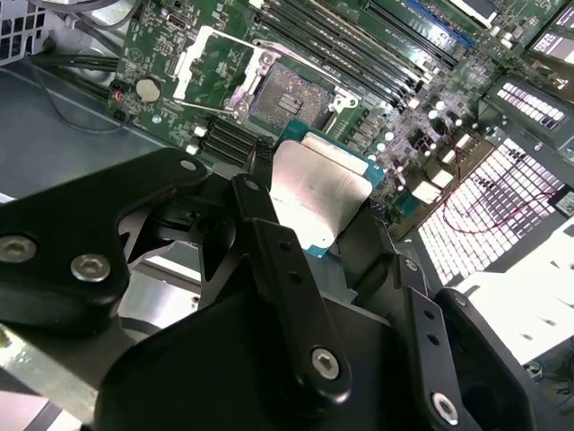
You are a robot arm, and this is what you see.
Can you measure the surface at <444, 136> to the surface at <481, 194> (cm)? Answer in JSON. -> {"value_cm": 6.7}
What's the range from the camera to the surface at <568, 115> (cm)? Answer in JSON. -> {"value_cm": 22.2}
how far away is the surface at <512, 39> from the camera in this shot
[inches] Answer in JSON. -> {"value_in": 9.0}
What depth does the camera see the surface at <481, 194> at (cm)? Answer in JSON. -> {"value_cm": 29.0}
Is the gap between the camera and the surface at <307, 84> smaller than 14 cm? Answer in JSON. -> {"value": false}
